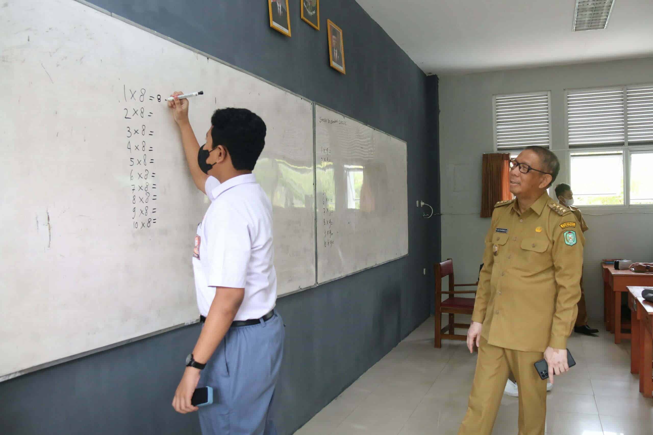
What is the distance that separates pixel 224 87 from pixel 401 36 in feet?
10.5

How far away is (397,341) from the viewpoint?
4.95m

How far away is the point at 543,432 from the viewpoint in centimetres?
227

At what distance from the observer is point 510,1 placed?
4.12 meters

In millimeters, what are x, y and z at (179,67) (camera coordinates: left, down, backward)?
(561, -570, -1920)

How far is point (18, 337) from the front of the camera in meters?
1.34

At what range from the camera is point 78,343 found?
1504mm

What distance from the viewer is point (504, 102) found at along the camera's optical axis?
6.40 m

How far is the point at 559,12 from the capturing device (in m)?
4.37

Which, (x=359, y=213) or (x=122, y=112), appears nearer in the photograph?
(x=122, y=112)

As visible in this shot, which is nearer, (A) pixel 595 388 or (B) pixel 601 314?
(A) pixel 595 388

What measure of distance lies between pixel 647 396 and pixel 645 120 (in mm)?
3762

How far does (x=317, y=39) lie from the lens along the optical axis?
3.21 metres

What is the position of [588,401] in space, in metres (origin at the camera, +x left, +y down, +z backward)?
(-1.77, 1.25, -3.41)

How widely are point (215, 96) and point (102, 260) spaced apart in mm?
874

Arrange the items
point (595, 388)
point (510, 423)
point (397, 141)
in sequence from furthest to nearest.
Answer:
point (397, 141)
point (595, 388)
point (510, 423)

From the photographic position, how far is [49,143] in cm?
142

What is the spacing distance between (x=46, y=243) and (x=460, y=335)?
403 cm

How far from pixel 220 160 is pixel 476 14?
3.64 metres

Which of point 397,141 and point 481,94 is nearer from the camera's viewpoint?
point 397,141

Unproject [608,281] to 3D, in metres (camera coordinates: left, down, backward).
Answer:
(-3.06, 0.69, -5.46)

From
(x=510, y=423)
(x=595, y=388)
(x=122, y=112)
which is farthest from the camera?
(x=595, y=388)

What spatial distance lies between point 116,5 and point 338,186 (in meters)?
2.00
